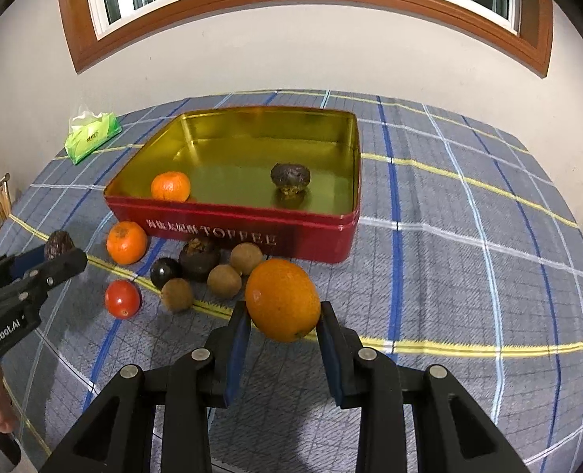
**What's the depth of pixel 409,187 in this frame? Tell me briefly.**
In camera coordinates, pixel 409,187 has a depth of 241 mm.

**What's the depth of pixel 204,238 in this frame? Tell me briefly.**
In camera coordinates, pixel 204,238 has a depth of 183 mm.

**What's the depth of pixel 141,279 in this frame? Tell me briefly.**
In camera coordinates, pixel 141,279 has a depth of 179 mm.

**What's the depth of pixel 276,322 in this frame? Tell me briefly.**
In camera coordinates, pixel 276,322 has a depth of 97 mm.

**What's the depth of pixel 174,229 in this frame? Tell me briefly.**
In camera coordinates, pixel 174,229 has a depth of 192 mm.

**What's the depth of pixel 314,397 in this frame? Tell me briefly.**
In camera coordinates, pixel 314,397 has a depth of 125 mm.

